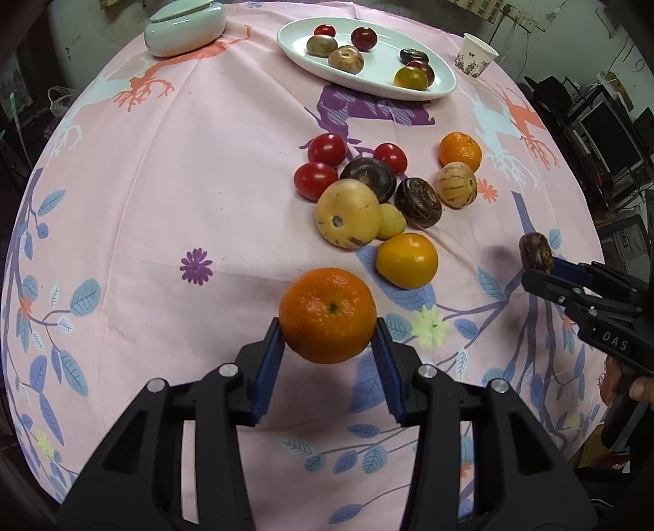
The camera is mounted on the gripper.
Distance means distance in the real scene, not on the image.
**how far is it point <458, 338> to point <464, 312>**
2.3 cm.

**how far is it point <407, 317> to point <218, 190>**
17.3 cm.

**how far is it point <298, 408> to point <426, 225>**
16.1 cm.

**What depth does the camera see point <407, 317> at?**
17.3 cm.

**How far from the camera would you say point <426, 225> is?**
18.3 cm.

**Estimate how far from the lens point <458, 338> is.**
17.2 cm.

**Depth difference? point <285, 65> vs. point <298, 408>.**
10.1 cm.

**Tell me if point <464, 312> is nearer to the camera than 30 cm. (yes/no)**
Yes.

